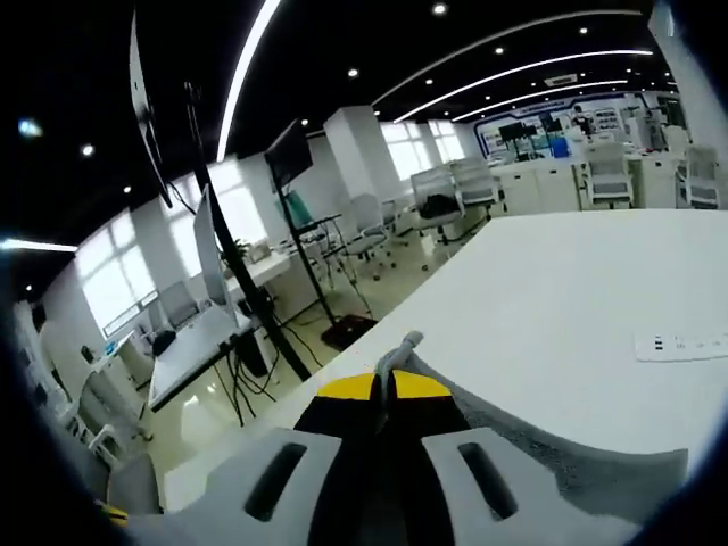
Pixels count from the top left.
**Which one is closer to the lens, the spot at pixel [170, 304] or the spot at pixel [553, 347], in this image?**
spot at pixel [553, 347]

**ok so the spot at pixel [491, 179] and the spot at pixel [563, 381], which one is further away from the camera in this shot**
spot at pixel [491, 179]

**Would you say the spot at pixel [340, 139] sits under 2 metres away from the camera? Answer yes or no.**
No.

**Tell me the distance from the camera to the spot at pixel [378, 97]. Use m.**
3.73

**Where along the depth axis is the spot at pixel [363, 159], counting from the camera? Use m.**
3.80

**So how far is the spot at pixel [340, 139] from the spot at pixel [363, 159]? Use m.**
0.66

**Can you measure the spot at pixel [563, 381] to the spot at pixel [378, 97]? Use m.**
4.84

